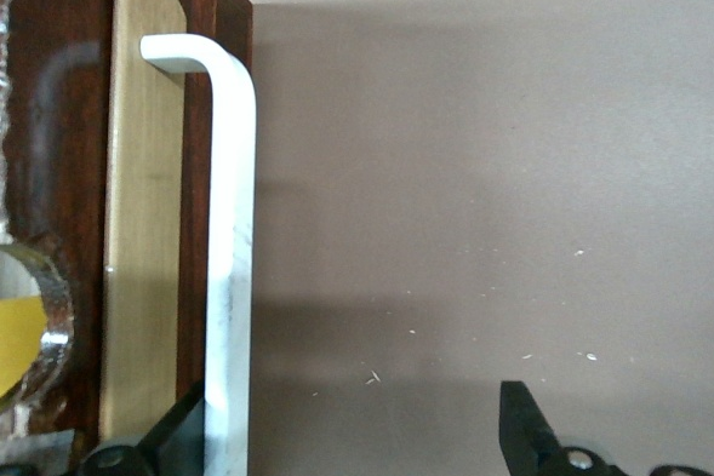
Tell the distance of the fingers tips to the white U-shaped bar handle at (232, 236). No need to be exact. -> 0.08 meters.
